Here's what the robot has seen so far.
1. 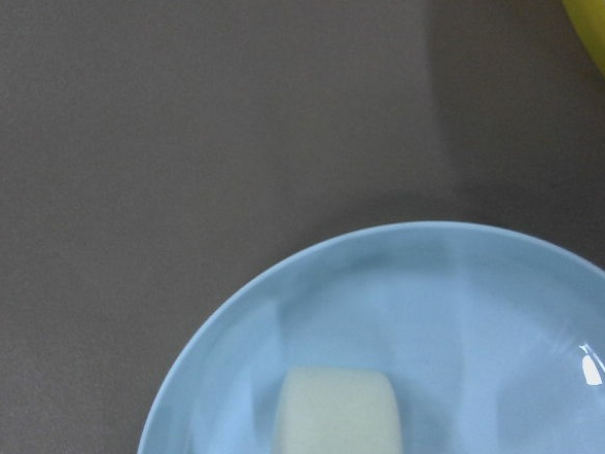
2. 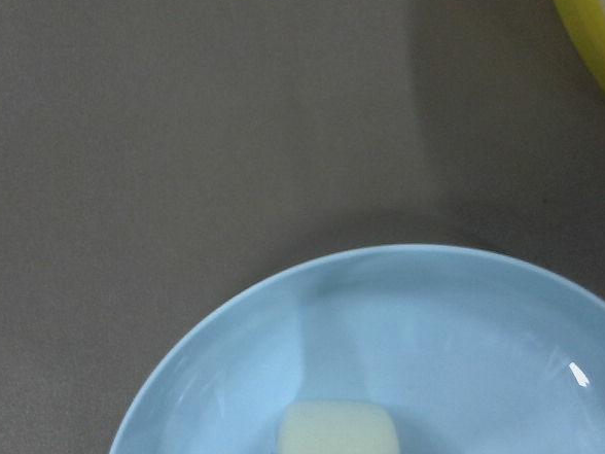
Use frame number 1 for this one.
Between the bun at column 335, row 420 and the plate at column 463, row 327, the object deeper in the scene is the plate.
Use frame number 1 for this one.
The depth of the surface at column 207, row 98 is 0.161 meters.
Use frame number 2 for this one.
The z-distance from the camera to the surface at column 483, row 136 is 0.149 meters.
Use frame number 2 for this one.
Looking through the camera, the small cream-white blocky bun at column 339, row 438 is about 0.132 meters away.
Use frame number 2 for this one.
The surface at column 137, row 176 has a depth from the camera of 0.152 meters.
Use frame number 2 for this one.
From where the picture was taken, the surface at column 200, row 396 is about 0.150 meters away.
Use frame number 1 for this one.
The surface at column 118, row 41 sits 0.160 meters from the camera.
